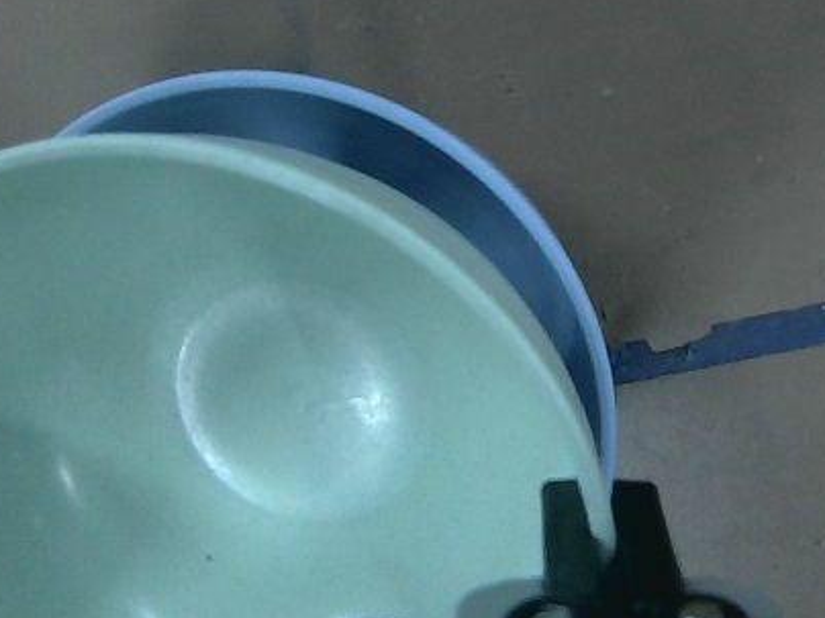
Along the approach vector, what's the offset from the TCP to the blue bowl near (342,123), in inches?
approximately 2.4 inches
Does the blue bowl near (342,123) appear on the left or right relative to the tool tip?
left
